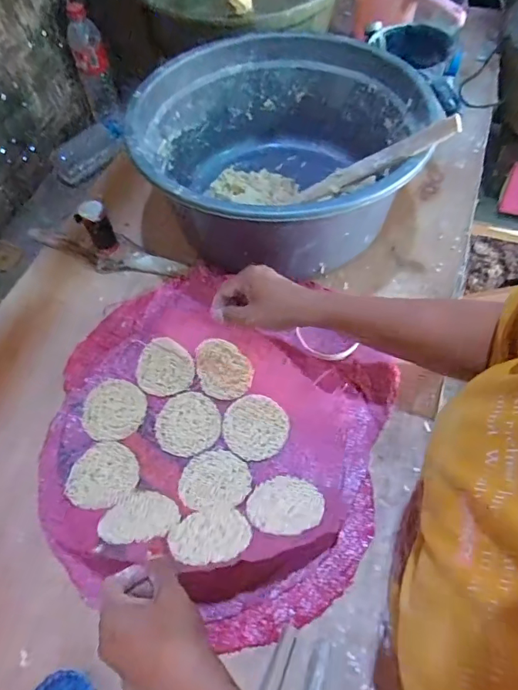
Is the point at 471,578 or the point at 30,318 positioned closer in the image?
the point at 471,578

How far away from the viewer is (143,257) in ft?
2.31

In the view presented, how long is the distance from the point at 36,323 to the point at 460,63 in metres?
0.93

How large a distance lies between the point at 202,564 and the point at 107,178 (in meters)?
0.87

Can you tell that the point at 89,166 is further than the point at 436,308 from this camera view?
Yes

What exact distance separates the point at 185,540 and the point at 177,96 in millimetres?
653

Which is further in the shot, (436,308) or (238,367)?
(238,367)

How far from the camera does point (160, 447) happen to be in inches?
21.77

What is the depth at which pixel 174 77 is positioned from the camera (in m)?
0.70

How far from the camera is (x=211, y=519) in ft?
1.55

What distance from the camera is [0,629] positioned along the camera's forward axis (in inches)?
18.62

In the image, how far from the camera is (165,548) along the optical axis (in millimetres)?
427

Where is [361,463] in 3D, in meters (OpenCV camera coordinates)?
(0.121, 0.139, 0.535)

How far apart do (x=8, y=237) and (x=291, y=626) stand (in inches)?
33.26

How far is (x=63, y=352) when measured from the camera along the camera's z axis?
2.129 feet

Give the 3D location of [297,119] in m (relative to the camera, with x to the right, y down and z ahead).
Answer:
(0.069, -0.404, 0.814)

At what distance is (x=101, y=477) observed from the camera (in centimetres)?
53.2

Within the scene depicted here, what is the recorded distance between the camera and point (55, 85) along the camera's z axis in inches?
37.41

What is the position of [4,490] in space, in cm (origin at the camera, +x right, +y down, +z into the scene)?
(-30.9, 17.8, 55.3)

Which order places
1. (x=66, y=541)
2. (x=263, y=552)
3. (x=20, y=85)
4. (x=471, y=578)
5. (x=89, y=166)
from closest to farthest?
(x=471, y=578) → (x=263, y=552) → (x=66, y=541) → (x=20, y=85) → (x=89, y=166)

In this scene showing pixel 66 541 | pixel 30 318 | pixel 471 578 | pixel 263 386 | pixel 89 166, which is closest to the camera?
pixel 471 578

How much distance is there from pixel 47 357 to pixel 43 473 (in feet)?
0.59

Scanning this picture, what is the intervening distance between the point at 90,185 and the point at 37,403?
22.40 inches
